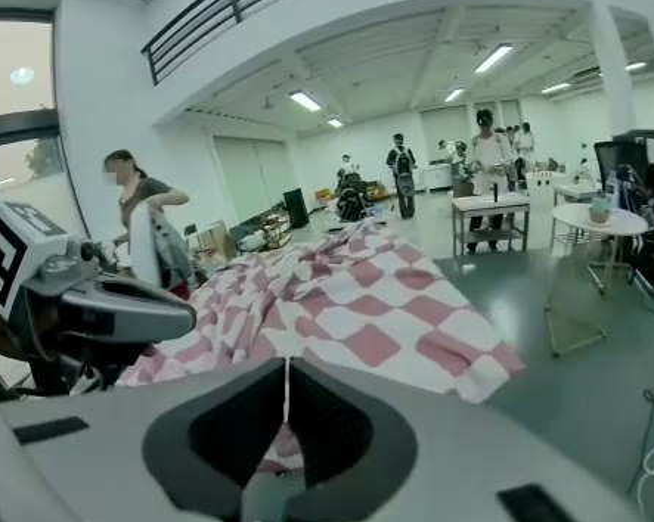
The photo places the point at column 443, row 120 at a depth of 5.37 m.
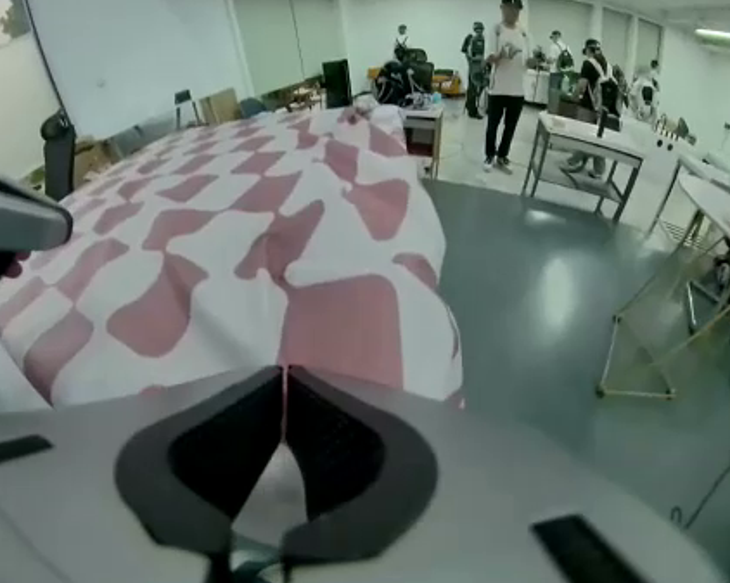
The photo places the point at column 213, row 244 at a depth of 0.19 m.
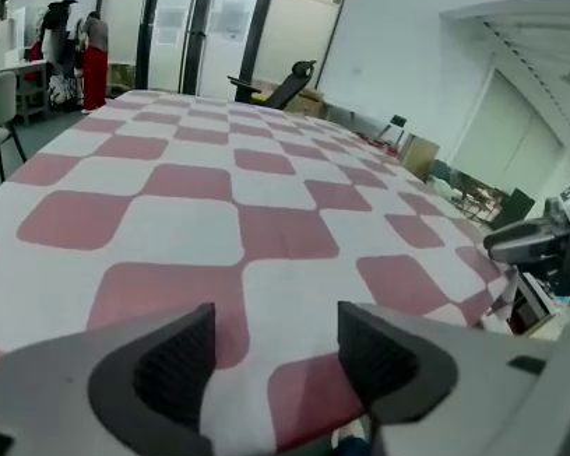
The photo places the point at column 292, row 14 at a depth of 1.86 m.
